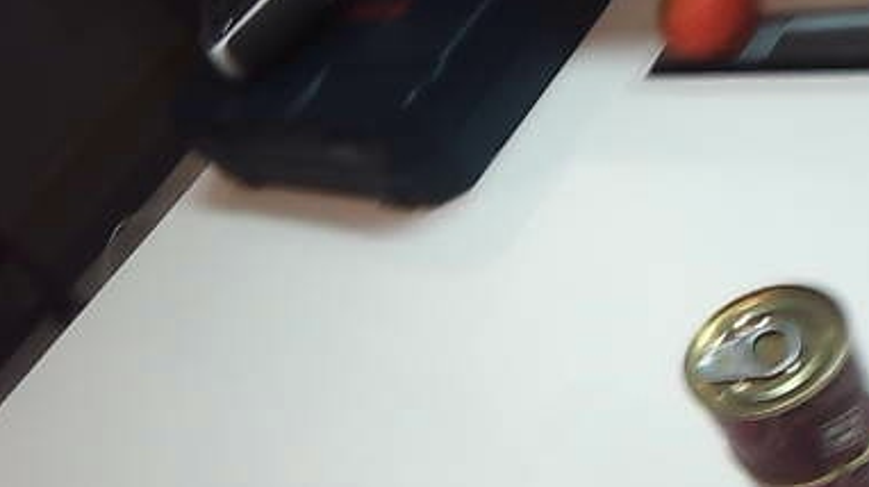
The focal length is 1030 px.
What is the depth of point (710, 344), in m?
0.33
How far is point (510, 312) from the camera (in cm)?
68.5
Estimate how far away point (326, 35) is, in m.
0.90
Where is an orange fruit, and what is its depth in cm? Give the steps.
Pixel: (708, 1)
Edges: (660, 10), (756, 10)
Size in the image = 756 − 660 = 96 px
Real size ≈ 6.7 cm
Distance from the camera = focal length × real size ÷ size in the image = 1030 × 6.7 ÷ 96 = 71.9 cm
